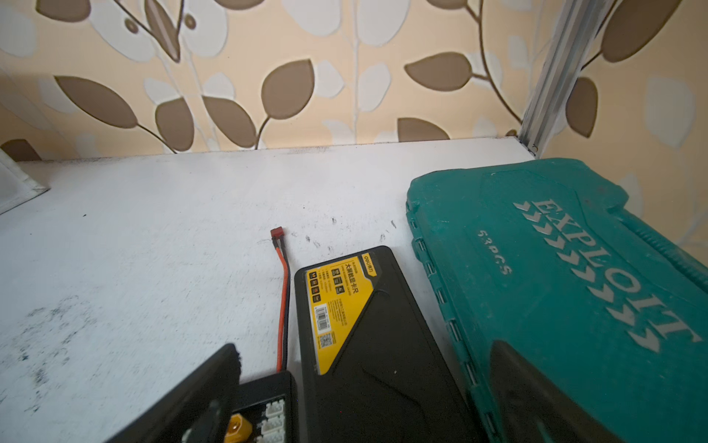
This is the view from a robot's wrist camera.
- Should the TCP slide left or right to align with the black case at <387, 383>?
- Right
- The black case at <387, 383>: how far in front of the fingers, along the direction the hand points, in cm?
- 2.8 centimetres
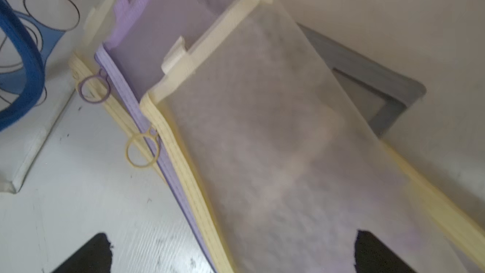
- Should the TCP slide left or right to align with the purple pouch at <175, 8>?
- Left
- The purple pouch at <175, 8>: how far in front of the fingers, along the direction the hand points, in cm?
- 13.2 centimetres
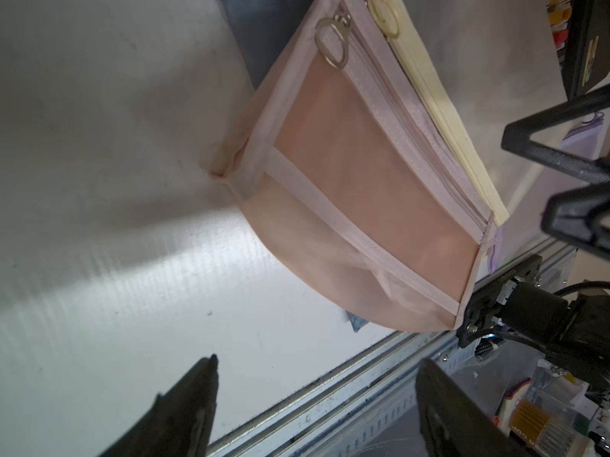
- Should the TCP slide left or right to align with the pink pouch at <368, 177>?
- Right
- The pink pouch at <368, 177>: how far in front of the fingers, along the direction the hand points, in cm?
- 9.4 centimetres
